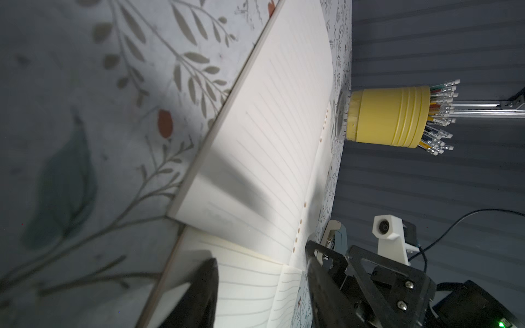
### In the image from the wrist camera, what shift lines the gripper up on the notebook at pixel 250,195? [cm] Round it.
1 centimeter to the left and 2 centimeters up, then it's aligned.

